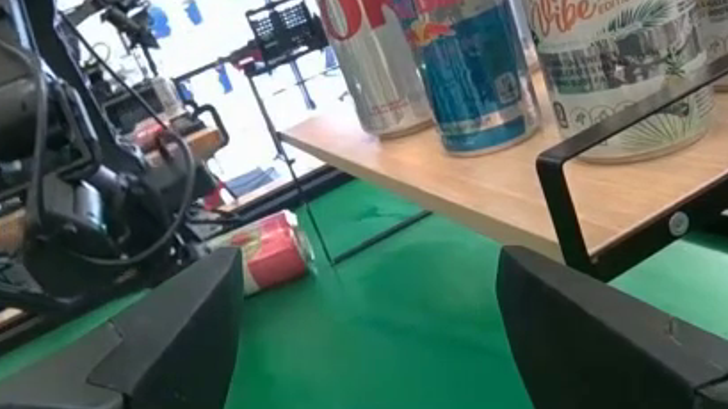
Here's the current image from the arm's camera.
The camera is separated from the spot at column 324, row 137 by 445 millimeters.
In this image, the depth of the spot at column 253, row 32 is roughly 3024 millimeters.
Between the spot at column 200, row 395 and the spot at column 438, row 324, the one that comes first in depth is the spot at column 200, row 395.
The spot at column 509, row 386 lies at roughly 359 millimeters from the camera.
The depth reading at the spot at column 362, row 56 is 364 millimeters.
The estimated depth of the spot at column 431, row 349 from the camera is 419 millimeters.
